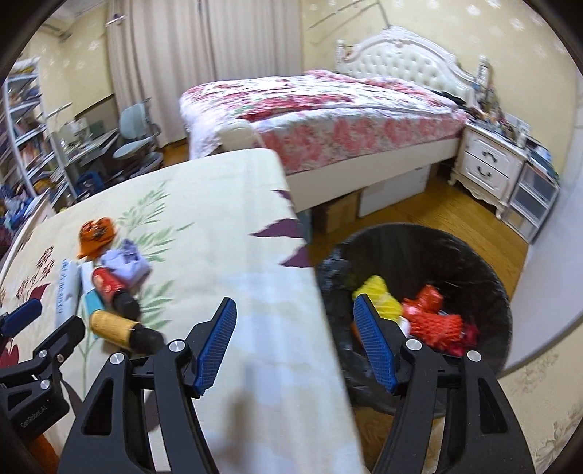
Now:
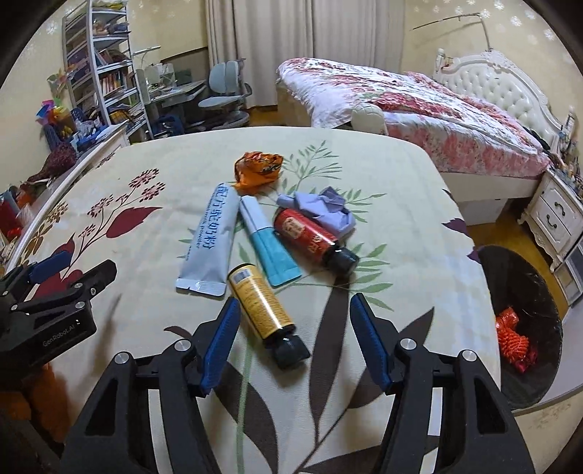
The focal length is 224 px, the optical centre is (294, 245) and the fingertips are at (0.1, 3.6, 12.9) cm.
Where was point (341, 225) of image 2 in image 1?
[131, 273]
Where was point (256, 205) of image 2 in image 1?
[90, 269]
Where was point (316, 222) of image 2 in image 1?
[113, 276]
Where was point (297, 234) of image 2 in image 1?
[100, 291]
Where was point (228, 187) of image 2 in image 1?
[68, 260]
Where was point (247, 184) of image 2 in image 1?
[84, 252]
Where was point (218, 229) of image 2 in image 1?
[63, 297]
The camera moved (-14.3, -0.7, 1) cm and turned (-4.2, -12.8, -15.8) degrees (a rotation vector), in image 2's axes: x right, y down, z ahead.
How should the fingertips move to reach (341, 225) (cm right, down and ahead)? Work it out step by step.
Match in image 1: (131, 273)
Lens distortion: too large to triangulate
Depth ≈ 17.8 cm
Right of the camera = (x - centre x) × depth / focal length = (341 - 294) × 17.8 / 224 = 3.7 cm
Down from the camera = (y - centre y) × depth / focal length = (225 - 245) × 17.8 / 224 = -1.6 cm
From the fingertips = (right, down, depth) - fingertips = (3.7, -1.6, 17.8) - (0.1, 3.6, 12.9) = (3.6, -5.2, 4.9) cm
Between the fingers? no
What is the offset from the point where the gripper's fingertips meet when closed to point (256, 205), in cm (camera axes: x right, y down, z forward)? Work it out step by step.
Match in image 1: (90, 269)
Lens distortion: too large to triangulate
Depth ≈ 19.7 cm
Right of the camera = (x - centre x) × depth / focal length = (256 - 294) × 19.7 / 224 = -3.3 cm
Down from the camera = (y - centre y) × depth / focal length = (205 - 245) × 19.7 / 224 = -3.5 cm
From the fingertips = (right, down, depth) - fingertips = (-3.3, -3.5, 19.7) - (0.1, 3.6, 12.9) = (-3.4, -7.1, 6.8) cm
Between the fingers? no
